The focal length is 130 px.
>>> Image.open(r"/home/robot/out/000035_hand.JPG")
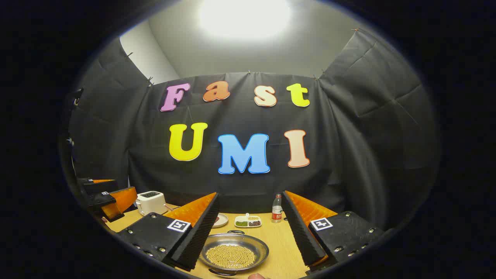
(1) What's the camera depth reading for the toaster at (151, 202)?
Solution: 47.9 centimetres
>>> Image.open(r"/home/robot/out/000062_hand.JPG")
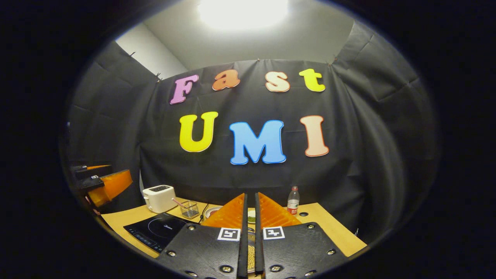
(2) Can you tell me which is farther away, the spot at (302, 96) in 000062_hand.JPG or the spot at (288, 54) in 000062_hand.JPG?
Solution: the spot at (288, 54) in 000062_hand.JPG
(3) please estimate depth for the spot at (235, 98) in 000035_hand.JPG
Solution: 94.8 centimetres
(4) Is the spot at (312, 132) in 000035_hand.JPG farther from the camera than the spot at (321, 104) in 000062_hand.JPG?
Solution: yes
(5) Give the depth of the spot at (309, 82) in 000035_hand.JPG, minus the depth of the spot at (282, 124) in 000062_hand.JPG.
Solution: 24.2 centimetres
